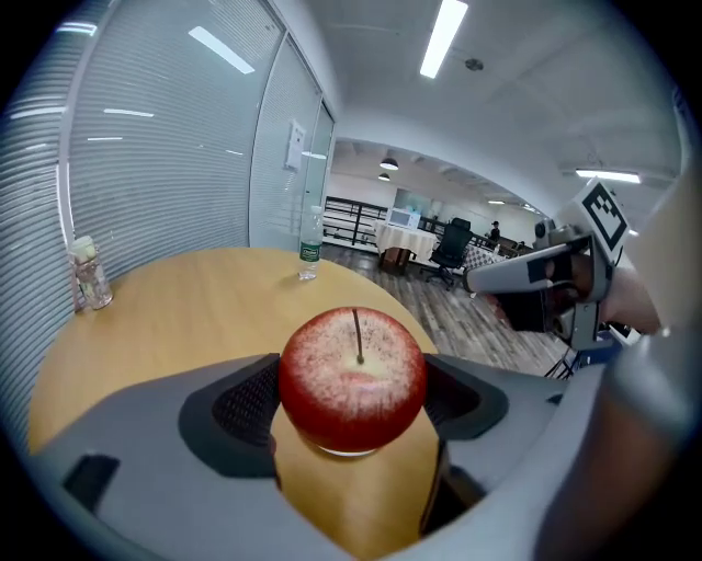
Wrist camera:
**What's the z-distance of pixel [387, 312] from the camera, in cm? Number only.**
44.6

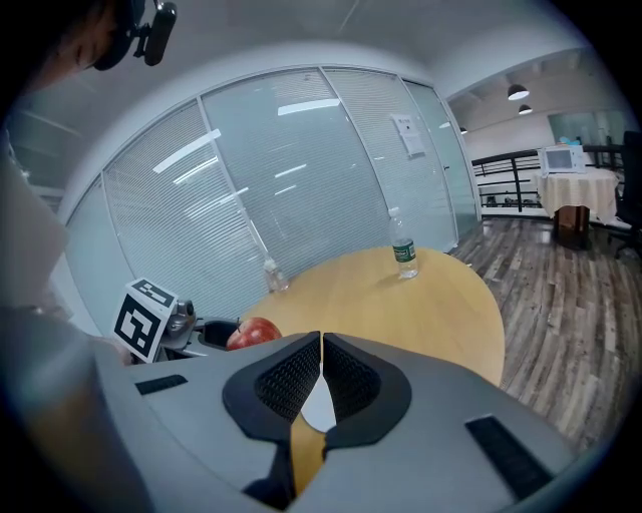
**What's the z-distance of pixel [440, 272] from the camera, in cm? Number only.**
40.1

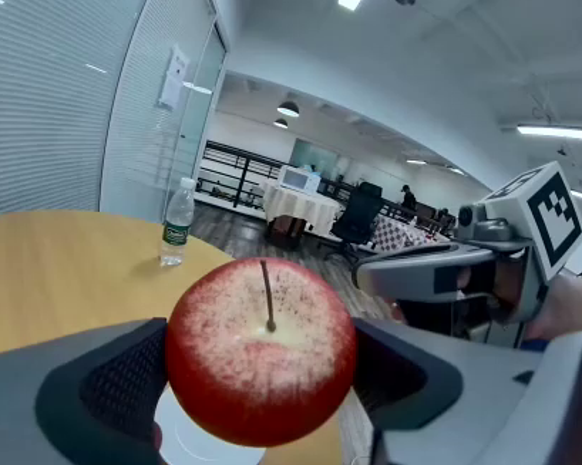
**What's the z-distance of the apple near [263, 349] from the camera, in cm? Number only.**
5.8

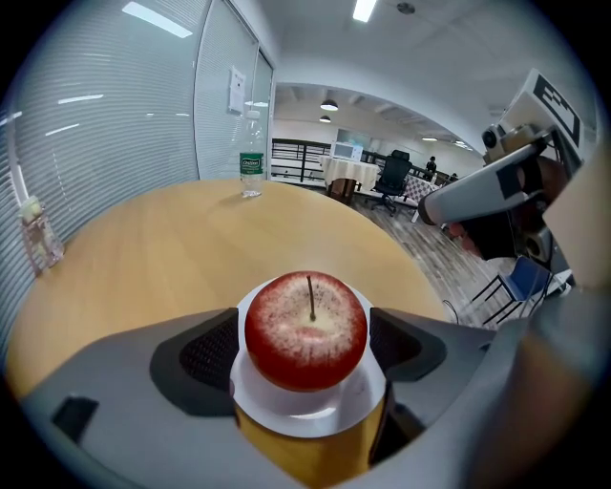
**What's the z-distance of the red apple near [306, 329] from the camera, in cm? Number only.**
7.5

